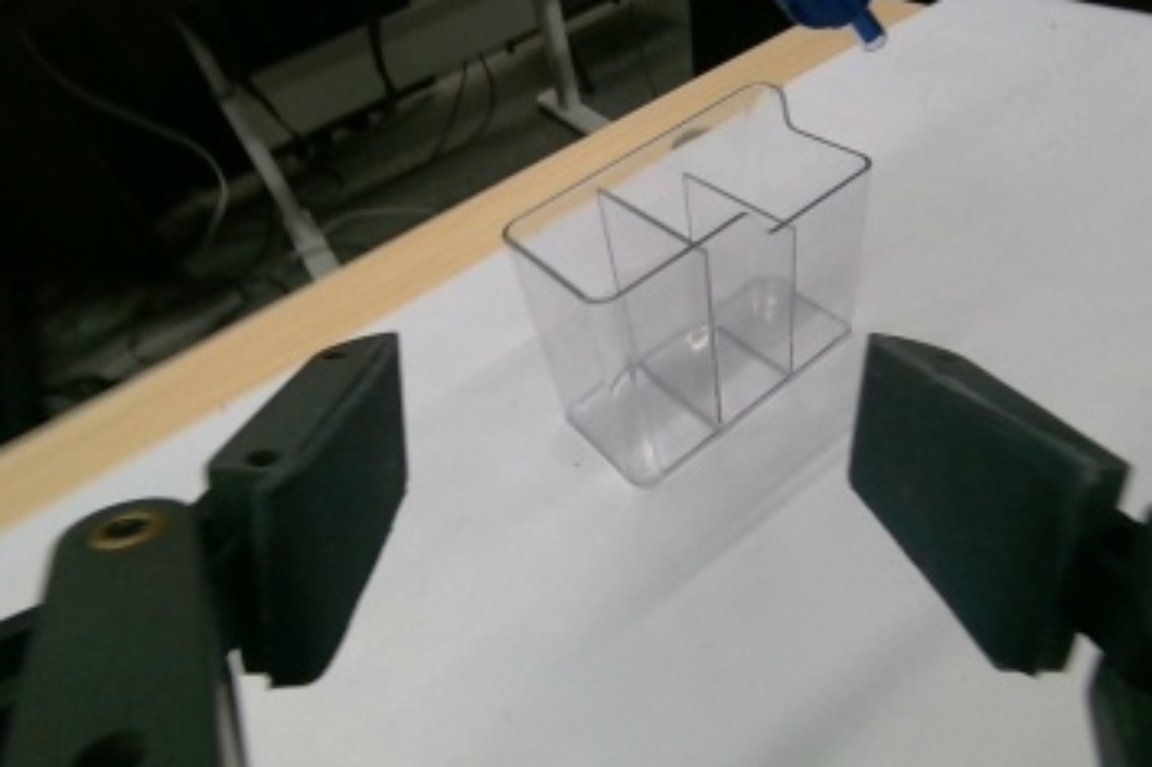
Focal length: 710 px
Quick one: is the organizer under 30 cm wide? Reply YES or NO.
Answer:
YES
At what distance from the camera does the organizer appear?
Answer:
22.0 cm
